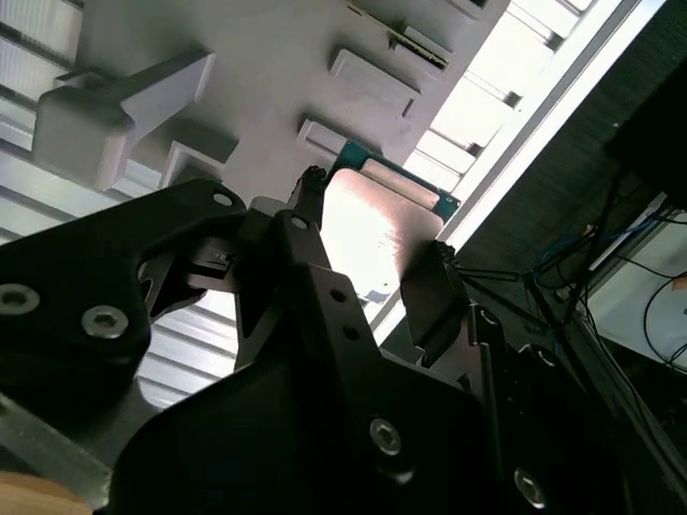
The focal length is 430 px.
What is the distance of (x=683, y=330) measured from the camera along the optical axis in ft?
4.357

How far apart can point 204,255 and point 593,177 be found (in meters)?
1.332

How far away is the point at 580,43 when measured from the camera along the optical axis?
0.853 feet

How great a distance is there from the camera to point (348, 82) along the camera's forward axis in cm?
25.9

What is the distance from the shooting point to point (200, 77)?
26.2cm

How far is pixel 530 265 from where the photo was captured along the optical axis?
4.444 feet

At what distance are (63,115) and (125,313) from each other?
0.381ft

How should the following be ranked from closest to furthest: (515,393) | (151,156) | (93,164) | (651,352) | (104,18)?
(515,393) < (93,164) < (104,18) < (151,156) < (651,352)

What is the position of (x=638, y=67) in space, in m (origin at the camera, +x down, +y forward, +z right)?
(-0.456, 1.017, 0.717)

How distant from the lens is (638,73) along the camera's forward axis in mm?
1026

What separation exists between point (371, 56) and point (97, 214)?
0.222 m

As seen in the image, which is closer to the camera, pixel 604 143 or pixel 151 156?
pixel 151 156

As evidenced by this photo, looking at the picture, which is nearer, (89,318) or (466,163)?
(89,318)

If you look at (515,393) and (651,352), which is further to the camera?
(651,352)

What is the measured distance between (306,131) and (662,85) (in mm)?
1167

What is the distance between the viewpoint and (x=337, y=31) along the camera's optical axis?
9.99 inches

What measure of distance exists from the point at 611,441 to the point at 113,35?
31.2 centimetres

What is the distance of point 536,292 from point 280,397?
1.252 m

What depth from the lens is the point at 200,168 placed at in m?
0.301

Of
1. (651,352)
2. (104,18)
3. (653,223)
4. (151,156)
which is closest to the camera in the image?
(104,18)

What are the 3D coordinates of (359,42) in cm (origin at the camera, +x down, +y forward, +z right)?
(-12.9, 25.7, 1.1)

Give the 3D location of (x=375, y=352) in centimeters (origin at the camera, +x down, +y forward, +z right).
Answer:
(1.7, 7.7, 0.6)

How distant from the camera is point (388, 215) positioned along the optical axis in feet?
0.465
